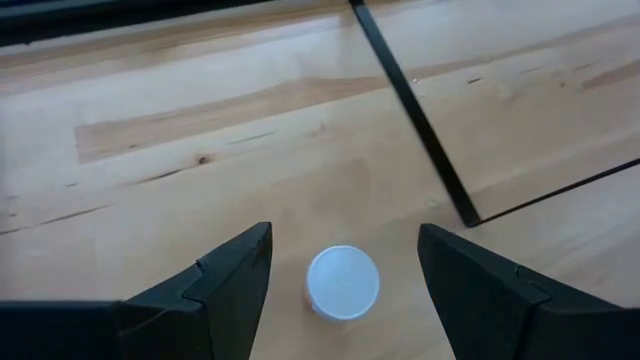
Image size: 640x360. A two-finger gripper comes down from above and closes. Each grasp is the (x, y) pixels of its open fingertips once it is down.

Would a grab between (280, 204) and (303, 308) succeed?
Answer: No

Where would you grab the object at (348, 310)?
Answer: [[317, 233], [349, 341]]

